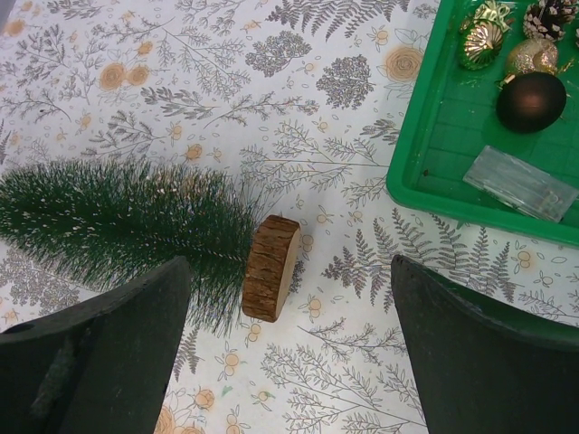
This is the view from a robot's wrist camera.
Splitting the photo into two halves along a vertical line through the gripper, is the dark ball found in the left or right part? Right.
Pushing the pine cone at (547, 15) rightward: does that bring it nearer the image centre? No.
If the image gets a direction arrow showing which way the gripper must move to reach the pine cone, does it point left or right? Right.
